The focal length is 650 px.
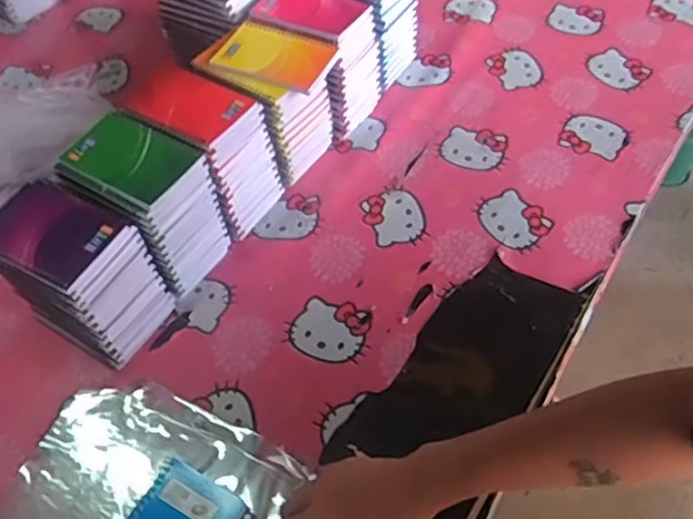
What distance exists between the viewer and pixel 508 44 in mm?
985

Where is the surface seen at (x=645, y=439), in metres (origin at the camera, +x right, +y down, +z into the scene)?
(0.218, 0.131, 0.471)

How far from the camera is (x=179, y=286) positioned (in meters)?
0.715

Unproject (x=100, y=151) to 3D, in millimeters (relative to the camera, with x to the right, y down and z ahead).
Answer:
(-250, -109, 658)

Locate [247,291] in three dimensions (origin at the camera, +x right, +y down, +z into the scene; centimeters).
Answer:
(-11.2, 3.6, 73.0)

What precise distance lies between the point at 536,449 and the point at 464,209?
36.7 cm

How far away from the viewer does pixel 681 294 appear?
6.007 feet

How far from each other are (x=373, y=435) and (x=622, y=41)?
726 mm

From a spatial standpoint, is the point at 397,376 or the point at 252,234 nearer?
the point at 397,376

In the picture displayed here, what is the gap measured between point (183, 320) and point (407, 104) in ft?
1.434

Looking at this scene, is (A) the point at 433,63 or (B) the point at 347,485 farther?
(A) the point at 433,63

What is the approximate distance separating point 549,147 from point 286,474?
1.747 ft

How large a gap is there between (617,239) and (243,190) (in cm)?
43.8

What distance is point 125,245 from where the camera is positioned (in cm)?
61.7

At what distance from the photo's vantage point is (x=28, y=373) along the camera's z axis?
2.266 feet

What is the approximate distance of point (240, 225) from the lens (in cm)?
76.6

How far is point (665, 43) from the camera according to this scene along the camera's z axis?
3.211ft

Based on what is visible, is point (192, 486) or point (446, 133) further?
point (446, 133)

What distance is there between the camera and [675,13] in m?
1.025

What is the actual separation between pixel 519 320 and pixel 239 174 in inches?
13.69

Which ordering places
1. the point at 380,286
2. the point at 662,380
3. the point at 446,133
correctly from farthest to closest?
the point at 446,133 > the point at 380,286 > the point at 662,380

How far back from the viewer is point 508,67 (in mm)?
954

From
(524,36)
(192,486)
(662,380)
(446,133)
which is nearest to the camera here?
(662,380)
